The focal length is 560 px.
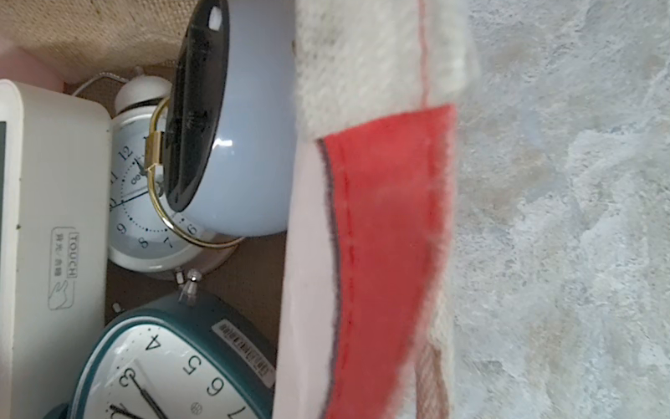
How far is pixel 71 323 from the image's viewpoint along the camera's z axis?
0.245m

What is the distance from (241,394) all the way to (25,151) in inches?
4.97

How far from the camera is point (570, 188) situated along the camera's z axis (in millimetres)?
326

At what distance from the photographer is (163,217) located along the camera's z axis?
26.4 centimetres

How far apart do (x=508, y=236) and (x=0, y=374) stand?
0.851 ft

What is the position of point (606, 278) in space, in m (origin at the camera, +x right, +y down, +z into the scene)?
(0.149, 0.035, 0.320)

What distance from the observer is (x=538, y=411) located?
31.2cm

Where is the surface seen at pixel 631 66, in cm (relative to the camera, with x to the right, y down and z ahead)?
(17.0, -7.7, 33.5)

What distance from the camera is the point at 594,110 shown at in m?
0.332

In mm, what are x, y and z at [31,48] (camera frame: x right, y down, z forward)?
(-152, -75, 272)

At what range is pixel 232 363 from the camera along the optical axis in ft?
0.690

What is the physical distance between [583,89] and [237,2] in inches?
8.80

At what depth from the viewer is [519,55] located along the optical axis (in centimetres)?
33.6

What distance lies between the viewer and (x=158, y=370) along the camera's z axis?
212 mm

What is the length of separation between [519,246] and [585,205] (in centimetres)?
4.4

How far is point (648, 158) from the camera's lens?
328 mm

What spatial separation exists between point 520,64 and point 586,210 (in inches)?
3.41
